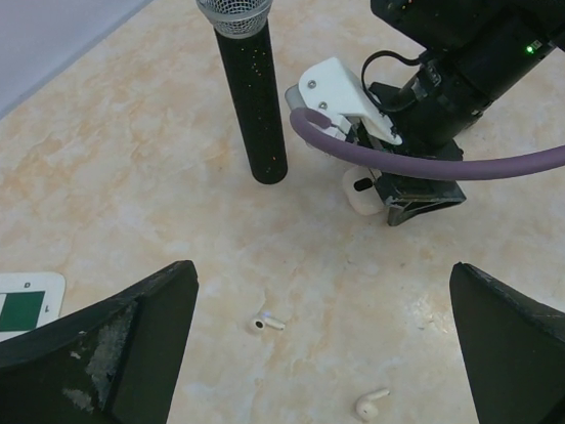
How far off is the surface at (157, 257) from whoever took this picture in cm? 44.1 cm
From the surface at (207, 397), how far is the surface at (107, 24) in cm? 51.0 cm
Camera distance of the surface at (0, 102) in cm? 56.5 cm
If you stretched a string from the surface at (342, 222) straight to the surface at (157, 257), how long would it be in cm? 18.4 cm
